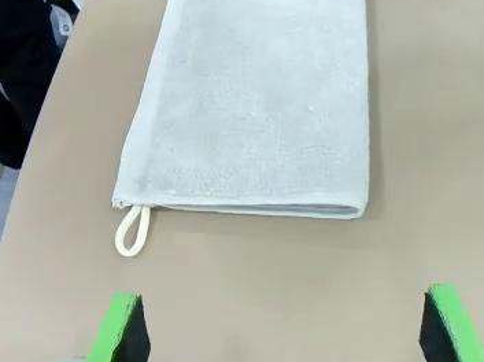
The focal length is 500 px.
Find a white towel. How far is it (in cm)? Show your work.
Location: (258, 61)
Endpoints: (146, 77), (367, 66)
Size in the image = √((367 - 146)² + (77 - 66)²) = 221 px
Actual size ≈ 17.8 cm
Depth = focal length · actual size / size in the image = 500 · 17.8 / 221 = 40.3 cm
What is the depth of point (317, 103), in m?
0.37
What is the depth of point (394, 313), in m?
0.30
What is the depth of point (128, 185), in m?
0.35
